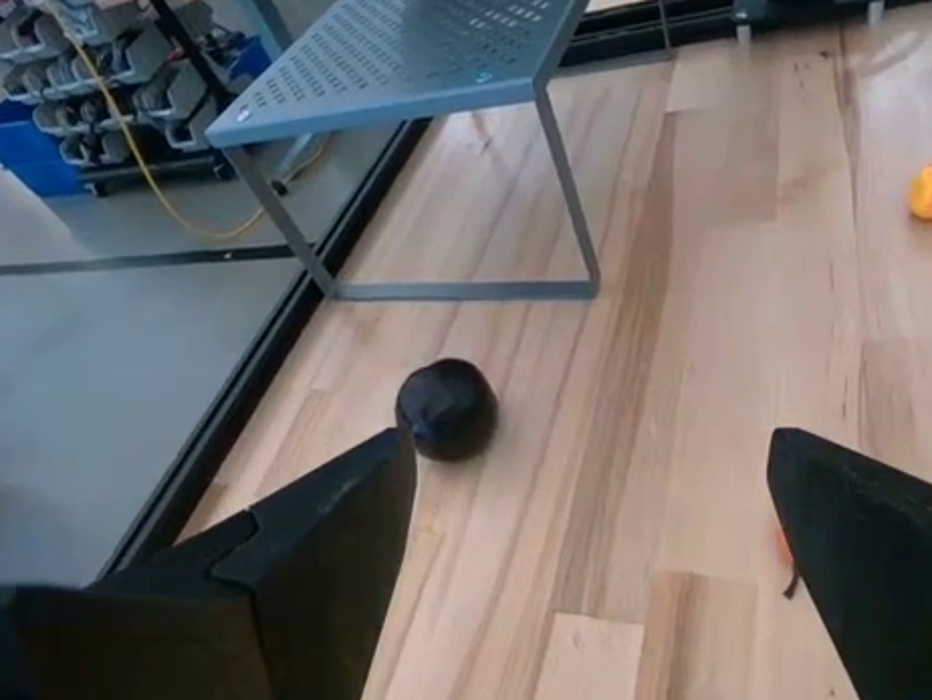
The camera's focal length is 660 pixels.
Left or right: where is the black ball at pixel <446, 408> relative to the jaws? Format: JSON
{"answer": "left"}
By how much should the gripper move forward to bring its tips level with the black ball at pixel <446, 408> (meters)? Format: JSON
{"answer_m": 0.220}
